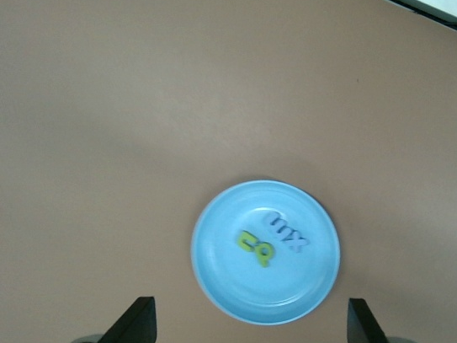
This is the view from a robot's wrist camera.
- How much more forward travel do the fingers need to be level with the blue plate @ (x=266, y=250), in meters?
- 0.293 m
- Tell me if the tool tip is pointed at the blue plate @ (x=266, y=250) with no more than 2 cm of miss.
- no
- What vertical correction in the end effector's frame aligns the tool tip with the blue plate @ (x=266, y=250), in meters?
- 0.044 m down
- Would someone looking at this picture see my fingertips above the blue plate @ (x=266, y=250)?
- no
